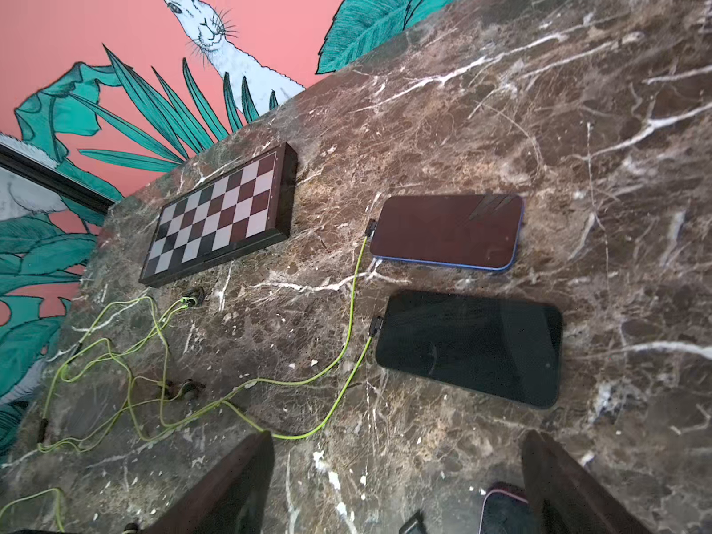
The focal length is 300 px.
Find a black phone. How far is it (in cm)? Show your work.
Position in the image: (479, 343)
Endpoints: (384, 315), (559, 360)
Size in the image = sqrt((559 - 384)^2 + (360 - 315)^2) = 181 px
True size: about 14.5 cm
Depth = focal length * true size / size in the image = 300 * 14.5 / 181 = 24.0 cm
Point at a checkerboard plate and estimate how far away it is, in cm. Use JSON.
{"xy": [230, 217], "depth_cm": 41.9}
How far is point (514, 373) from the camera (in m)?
0.219
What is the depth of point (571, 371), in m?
0.209
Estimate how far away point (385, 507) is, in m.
0.230
